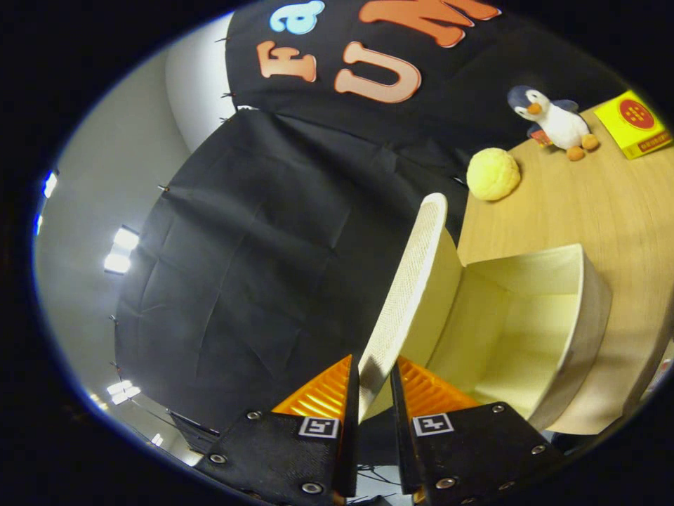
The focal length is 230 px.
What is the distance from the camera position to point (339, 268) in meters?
0.95

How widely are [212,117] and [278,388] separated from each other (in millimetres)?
1862

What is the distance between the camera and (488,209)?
0.56 m

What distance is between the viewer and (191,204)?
0.92 metres

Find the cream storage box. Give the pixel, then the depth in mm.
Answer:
[531,330], 264 mm

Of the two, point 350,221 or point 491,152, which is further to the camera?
point 350,221

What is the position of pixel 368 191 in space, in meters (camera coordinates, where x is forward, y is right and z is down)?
(1.034, 0.142, -0.330)

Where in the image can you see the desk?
(615, 204)

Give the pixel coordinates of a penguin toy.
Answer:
[555,121]

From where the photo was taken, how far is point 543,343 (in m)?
0.23

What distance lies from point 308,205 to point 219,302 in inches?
23.87

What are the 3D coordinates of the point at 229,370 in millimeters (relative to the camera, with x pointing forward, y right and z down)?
(788, -481, 559)

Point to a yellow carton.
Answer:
[635, 123]

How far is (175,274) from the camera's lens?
0.84 meters

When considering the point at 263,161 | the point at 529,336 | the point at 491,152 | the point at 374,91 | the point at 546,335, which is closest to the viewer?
the point at 546,335

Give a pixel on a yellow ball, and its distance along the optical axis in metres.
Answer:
(493,174), 0.446 metres

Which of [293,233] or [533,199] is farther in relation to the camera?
[293,233]

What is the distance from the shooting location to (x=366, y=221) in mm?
1006

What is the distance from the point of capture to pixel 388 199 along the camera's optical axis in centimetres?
103.3

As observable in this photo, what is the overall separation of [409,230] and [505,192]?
57.7 cm

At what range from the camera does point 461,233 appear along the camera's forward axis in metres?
0.68

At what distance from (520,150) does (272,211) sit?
0.97 meters
